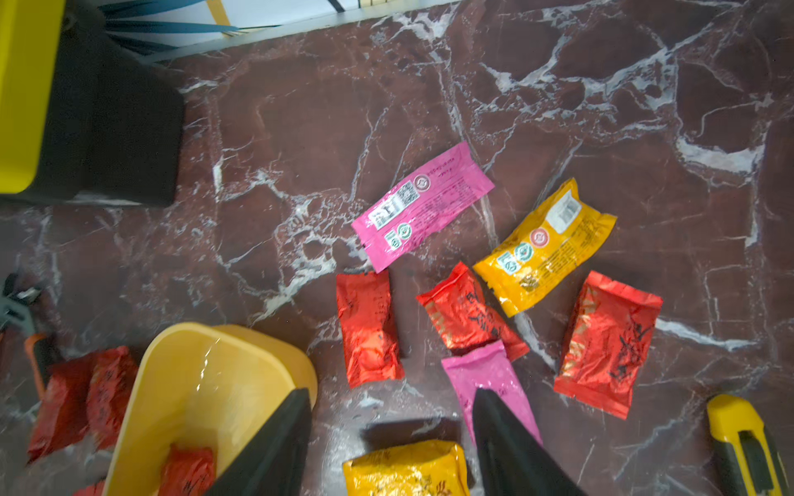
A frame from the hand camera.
Prompt: To put the yellow bag located at (563, 231) dead centre, is aiming the camera a bit more to the left the correct fix?
Response: no

Prompt: In the picture, is moving to the red tea bag located at (616, 312) from the centre a move towards or away from the right edge?
Response: towards

